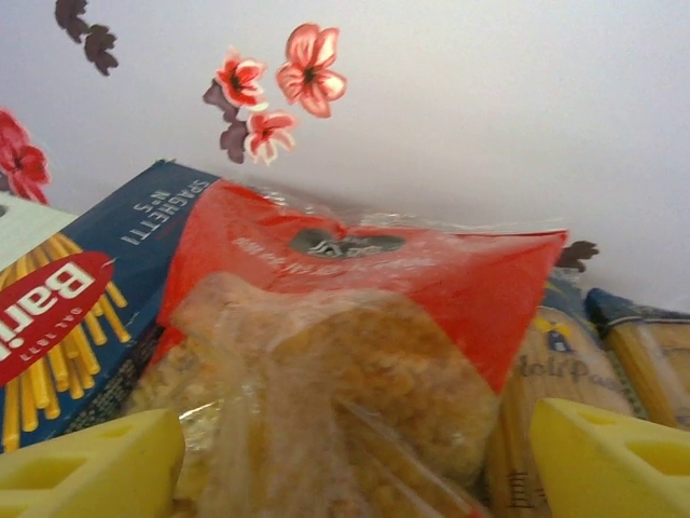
(1) In which direction and by how much should the end effector translate sideways to align with the dark-blue box at pixel (76,291)?
Solution: left 0.11 meters
(2) Fingertips to the wide red bag at pixel (367,313), what's the distance?
Solution: 0.04 meters
(3) Tell me the along-axis distance from the gripper's tips to the dark-blue box at pixel (76,291).
Solution: 0.07 meters
